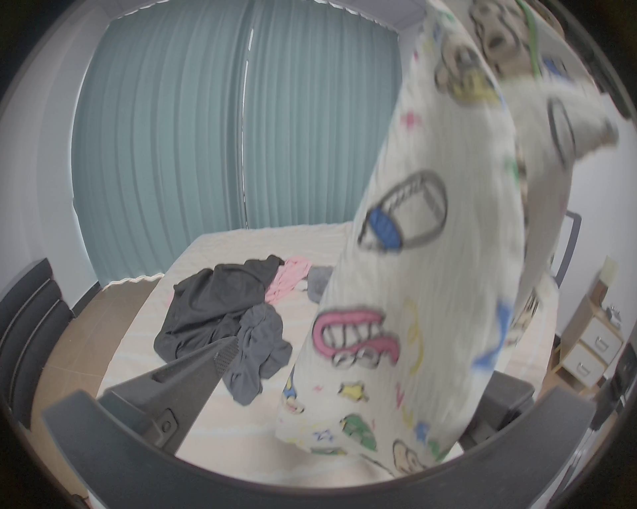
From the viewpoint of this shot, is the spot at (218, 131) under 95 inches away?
yes
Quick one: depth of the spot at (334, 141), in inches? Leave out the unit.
55.7
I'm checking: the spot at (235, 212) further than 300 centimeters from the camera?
no
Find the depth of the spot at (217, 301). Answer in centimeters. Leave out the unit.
33.3
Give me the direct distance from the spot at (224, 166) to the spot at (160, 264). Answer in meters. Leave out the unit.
1.094
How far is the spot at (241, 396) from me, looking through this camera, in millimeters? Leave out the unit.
219
